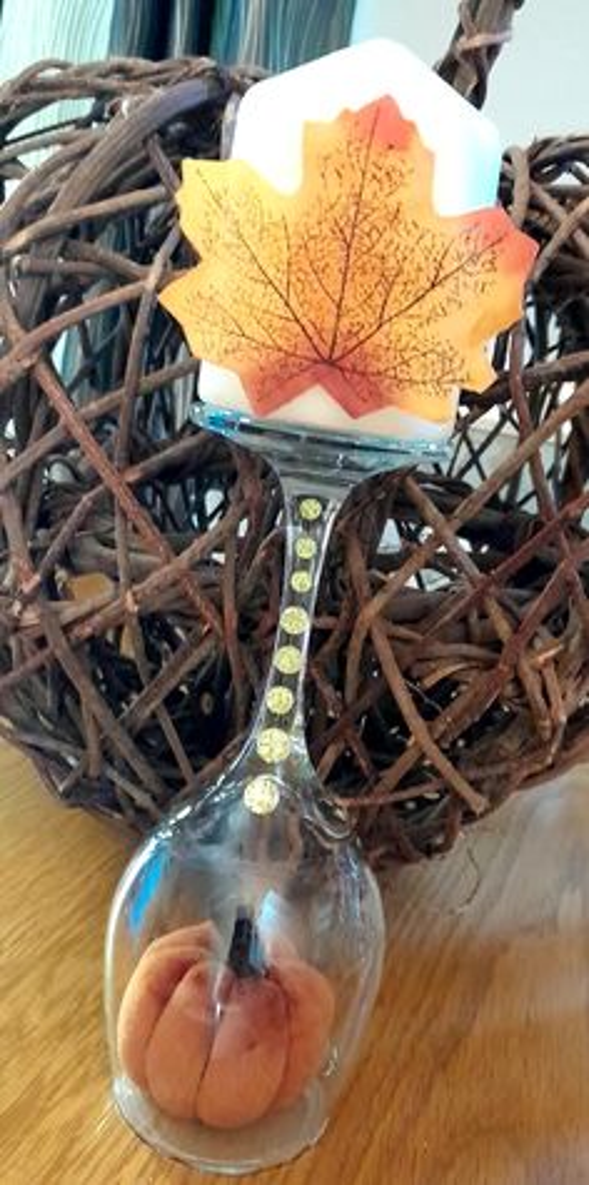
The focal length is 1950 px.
<question>How broad is the miniature pumpkin at pixel column 223, row 1026?
Options: 11.3 cm | 5.5 cm | 2.6 cm</question>
<answer>5.5 cm</answer>
<question>Edge to edge, how wide is the clear glass at pixel column 255, row 899?
Options: 3.9 cm | 12.3 cm | 2.2 cm | 7.0 cm</question>
<answer>7.0 cm</answer>
<question>the depth at the clear glass at pixel column 255, row 899?
Options: 51.6 cm | 82.6 cm</question>
<answer>51.6 cm</answer>
